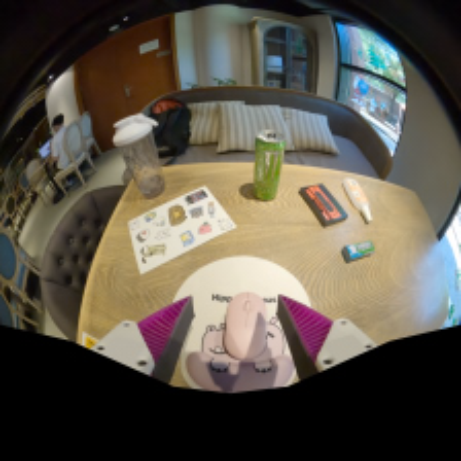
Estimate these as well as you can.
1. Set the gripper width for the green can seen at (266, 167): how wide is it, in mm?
49 millimeters
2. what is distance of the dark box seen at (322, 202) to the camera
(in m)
0.378 meters
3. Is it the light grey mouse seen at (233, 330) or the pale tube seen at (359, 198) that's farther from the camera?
The pale tube
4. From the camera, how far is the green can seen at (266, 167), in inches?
13.1 inches
